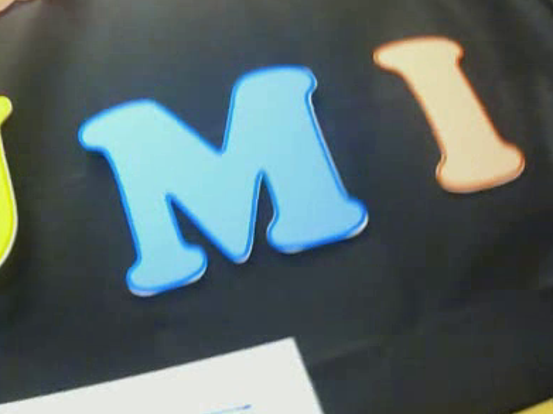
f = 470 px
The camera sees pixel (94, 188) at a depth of 550 millimeters.
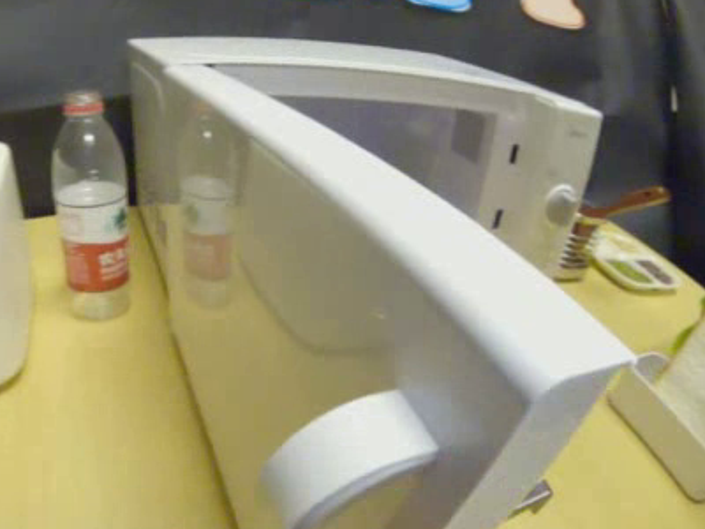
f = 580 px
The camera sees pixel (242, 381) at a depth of 277 millimeters.
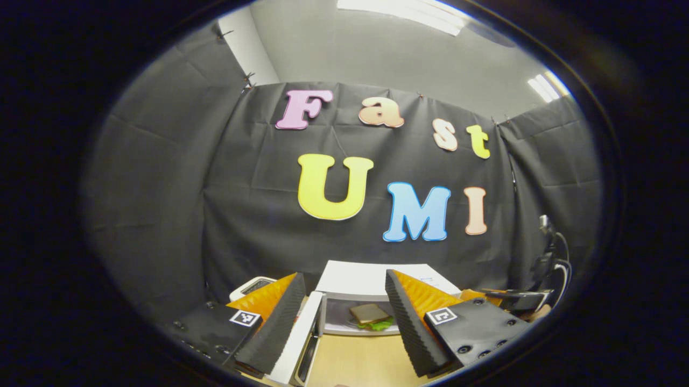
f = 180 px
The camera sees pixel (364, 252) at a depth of 763 millimeters.
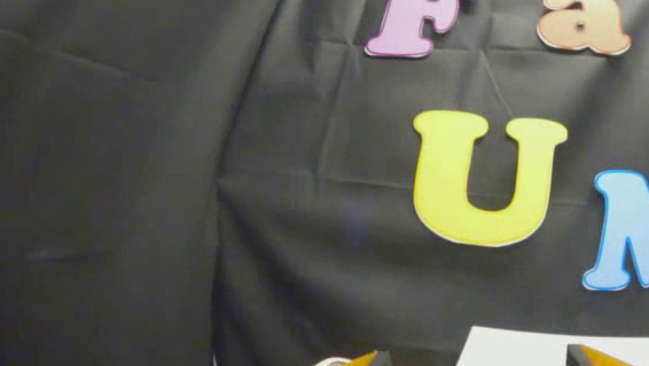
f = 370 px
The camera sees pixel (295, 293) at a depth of 896 millimeters.
